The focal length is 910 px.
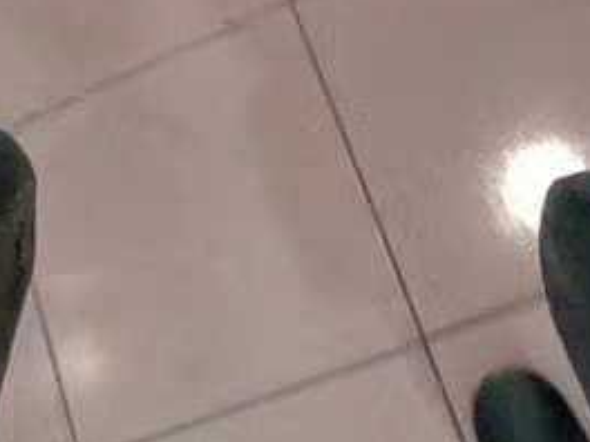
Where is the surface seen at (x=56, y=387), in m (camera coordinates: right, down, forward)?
(-0.198, 0.138, 0.763)

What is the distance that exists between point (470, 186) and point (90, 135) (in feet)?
1.075

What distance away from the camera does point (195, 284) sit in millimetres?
743

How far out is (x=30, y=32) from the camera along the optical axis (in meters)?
0.814

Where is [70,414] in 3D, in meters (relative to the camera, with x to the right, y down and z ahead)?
(-0.185, 0.158, 0.757)

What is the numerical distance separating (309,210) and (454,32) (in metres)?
0.181

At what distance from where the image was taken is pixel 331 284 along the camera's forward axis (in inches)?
28.12

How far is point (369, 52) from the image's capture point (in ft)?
2.388

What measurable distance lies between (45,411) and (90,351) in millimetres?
64

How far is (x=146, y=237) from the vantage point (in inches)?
29.87

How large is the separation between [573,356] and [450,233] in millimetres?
600

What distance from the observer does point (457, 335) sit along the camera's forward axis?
2.255 ft

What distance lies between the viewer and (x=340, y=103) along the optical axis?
72.9cm

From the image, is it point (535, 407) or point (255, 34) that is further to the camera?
point (255, 34)

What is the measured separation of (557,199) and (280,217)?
2.069 feet

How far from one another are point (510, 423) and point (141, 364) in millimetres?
288

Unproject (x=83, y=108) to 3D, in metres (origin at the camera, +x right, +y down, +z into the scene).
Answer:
(-0.186, -0.100, 0.792)

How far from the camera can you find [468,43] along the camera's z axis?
70.8 centimetres

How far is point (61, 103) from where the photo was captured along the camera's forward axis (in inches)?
31.46
